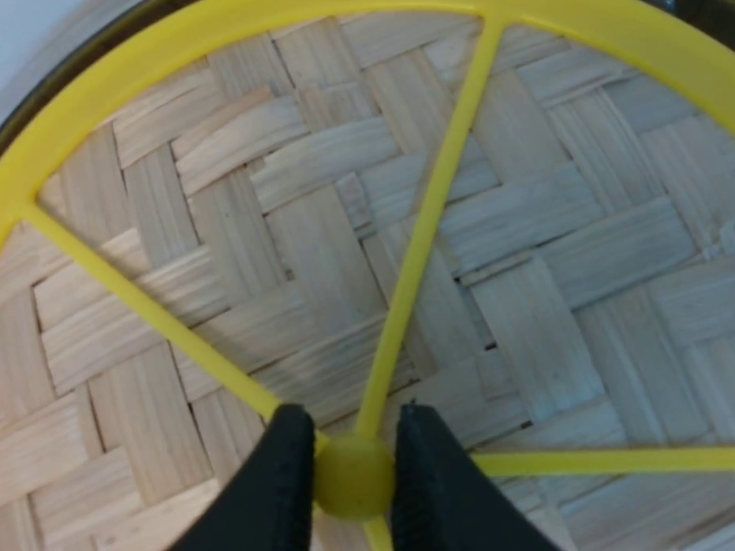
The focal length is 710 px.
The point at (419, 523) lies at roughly 3.7 in from the camera.
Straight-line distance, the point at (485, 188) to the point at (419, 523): 2.6 in.
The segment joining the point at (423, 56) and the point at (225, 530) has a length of 4.0 in.
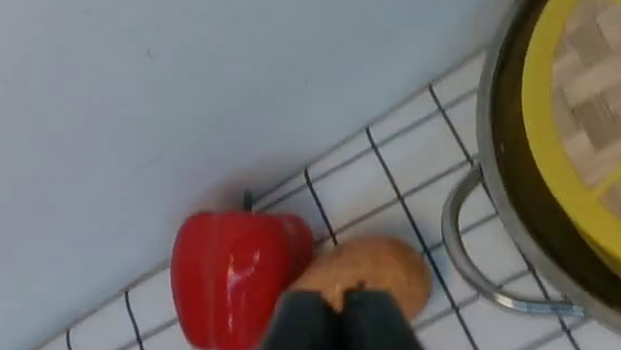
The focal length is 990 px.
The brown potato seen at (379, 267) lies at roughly 20.4 in from the camera.
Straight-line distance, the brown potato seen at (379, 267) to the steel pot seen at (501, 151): 3.4 in.
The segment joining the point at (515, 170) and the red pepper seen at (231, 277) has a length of 6.5 in.
